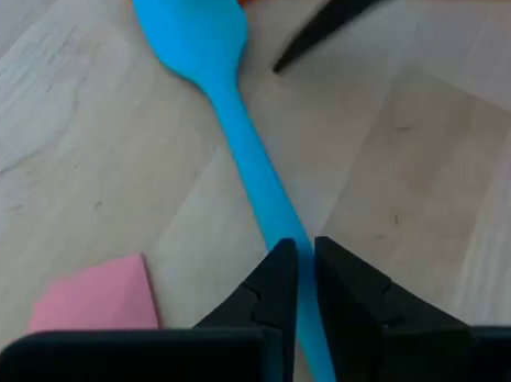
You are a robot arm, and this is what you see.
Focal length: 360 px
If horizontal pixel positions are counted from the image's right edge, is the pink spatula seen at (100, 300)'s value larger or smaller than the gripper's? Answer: larger
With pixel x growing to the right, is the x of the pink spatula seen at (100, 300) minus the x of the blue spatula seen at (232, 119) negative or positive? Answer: negative
